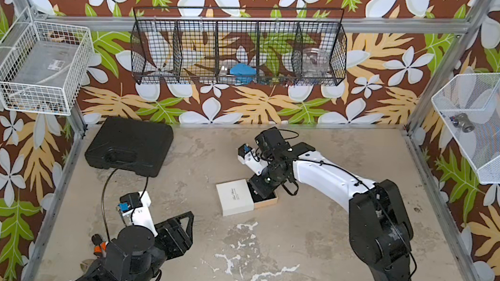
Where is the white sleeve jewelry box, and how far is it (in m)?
(235, 196), 1.007 m
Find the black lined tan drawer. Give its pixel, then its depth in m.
(271, 198), 1.008 m
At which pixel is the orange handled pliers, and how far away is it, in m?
(98, 245), 0.933 m
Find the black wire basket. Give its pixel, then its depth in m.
(195, 45), 0.996 m
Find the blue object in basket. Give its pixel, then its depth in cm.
(243, 73), 95.6 cm
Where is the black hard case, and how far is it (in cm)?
(129, 144), 112.5 cm
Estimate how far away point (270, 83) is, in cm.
95.0
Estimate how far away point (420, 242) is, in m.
0.954
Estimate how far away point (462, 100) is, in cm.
100.2
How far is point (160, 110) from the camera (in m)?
1.216
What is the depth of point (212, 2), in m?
0.915
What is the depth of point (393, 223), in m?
0.601
